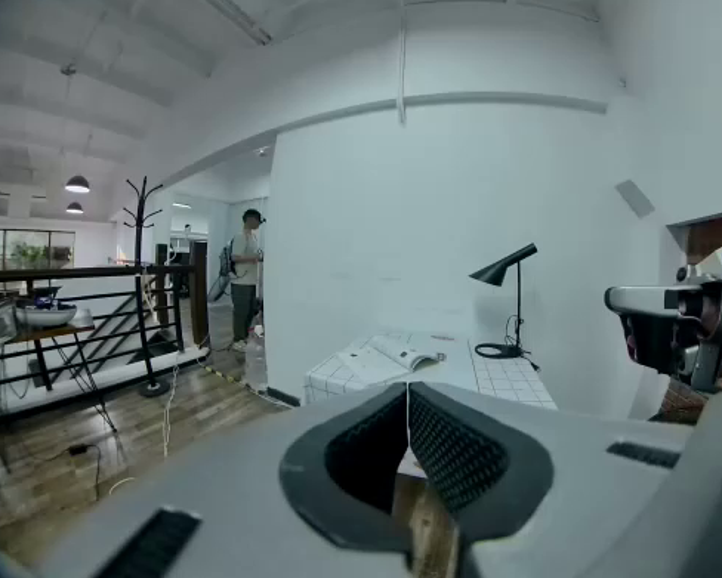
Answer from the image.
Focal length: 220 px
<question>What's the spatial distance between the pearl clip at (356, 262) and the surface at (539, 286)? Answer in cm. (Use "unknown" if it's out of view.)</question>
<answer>unknown</answer>
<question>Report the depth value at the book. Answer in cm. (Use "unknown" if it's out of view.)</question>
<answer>81.3 cm</answer>
